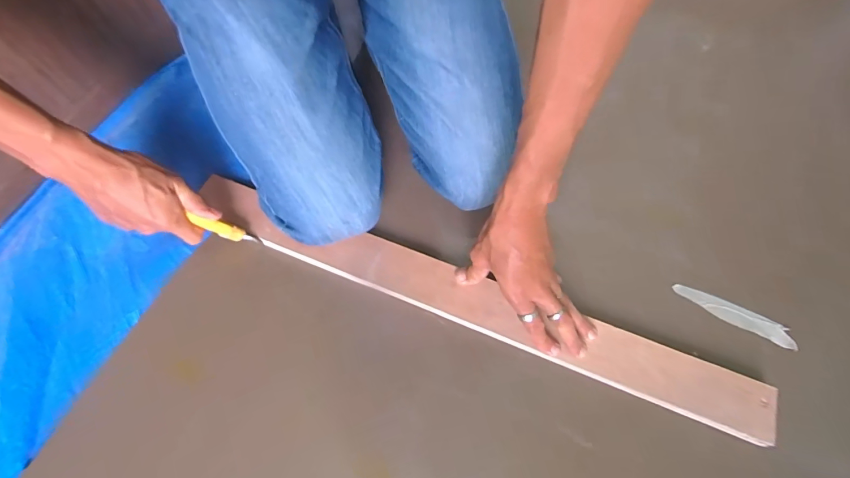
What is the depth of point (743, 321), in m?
0.461
